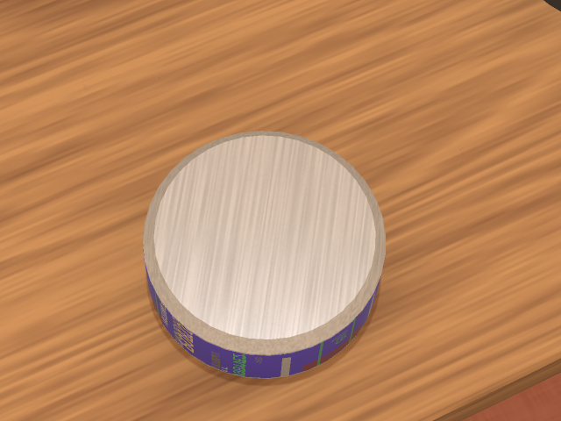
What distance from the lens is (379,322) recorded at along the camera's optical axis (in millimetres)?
500

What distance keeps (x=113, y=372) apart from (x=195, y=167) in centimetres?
7.9

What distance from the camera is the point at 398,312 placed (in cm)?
50.2

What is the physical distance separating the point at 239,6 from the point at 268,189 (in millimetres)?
105

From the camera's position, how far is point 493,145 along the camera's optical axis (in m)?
0.532

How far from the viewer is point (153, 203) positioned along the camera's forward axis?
0.481 m

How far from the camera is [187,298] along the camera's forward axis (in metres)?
0.465

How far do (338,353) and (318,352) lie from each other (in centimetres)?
2.3

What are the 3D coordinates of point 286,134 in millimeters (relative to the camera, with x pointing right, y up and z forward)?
(2, 27, 495)

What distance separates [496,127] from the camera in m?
0.535

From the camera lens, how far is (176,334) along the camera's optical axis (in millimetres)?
482

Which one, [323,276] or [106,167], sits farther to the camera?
[106,167]

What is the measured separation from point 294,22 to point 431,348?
5.74 inches

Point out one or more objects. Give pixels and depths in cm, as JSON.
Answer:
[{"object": "can", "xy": [264, 253], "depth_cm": 47.2}]

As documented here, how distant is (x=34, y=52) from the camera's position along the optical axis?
0.543 meters

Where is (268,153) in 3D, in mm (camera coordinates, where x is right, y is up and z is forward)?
(-4, 20, 488)

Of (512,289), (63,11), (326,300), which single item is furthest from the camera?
(63,11)

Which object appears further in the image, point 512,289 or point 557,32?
point 557,32
